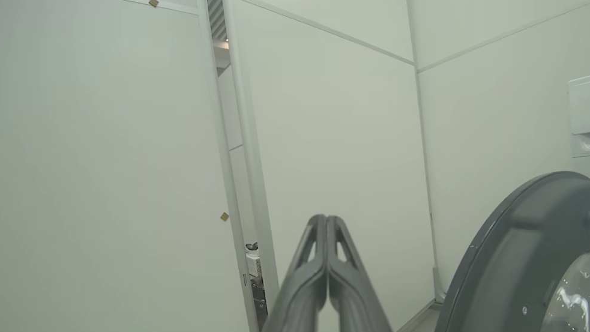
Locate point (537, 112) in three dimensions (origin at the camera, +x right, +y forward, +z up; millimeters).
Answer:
(792, 890, 178)

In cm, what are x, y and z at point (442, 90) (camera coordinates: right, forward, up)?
(59.2, 114.7, 30.3)

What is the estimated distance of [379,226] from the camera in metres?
0.973

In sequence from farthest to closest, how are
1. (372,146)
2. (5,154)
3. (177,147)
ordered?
(372,146), (177,147), (5,154)

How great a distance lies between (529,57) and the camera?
0.910 meters

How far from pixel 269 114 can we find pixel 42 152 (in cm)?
45.6

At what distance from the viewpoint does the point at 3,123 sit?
0.544 meters

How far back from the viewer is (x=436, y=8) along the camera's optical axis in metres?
1.158

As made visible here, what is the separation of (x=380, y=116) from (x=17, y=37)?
93.6 cm

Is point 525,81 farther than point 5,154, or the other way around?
point 525,81

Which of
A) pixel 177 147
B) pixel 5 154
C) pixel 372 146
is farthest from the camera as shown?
pixel 372 146

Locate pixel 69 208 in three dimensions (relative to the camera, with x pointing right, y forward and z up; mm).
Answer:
(-437, 592, -84)

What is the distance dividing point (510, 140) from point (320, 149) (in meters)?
0.685

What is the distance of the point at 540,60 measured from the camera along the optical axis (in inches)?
34.76

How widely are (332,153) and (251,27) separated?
390 mm

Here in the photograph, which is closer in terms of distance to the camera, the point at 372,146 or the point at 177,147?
the point at 177,147

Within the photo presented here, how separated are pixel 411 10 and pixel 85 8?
45.36 inches

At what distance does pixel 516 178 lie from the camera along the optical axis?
37.07 inches

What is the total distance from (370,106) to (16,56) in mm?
882

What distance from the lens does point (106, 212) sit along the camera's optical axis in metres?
0.628

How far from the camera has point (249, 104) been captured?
2.353ft

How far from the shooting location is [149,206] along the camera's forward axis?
679 millimetres

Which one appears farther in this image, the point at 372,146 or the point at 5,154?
the point at 372,146
